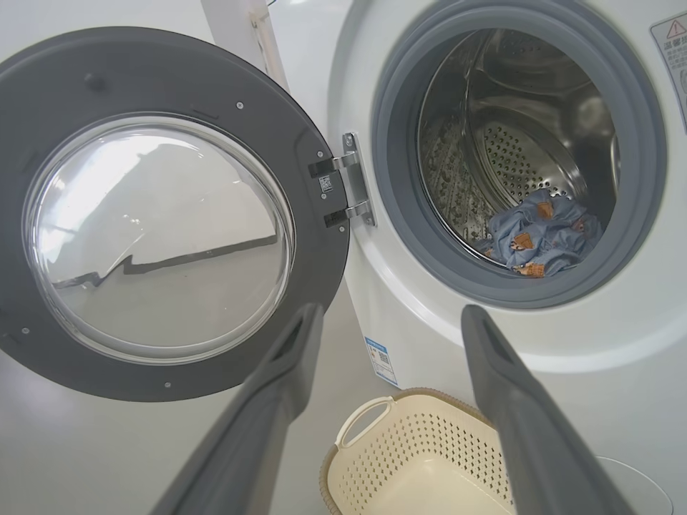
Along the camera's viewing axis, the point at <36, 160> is 39.7 centimeters out.
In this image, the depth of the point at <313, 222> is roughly 51.4 centimeters.
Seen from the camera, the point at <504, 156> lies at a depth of 71.7 centimeters.
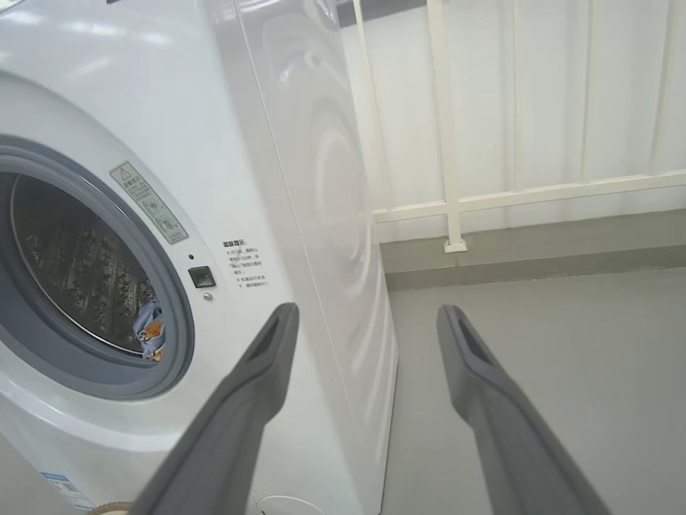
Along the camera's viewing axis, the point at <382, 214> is 126.2 centimeters out.
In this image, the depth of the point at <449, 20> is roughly 105.2 centimeters.
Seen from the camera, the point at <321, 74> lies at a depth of 47.3 centimeters.
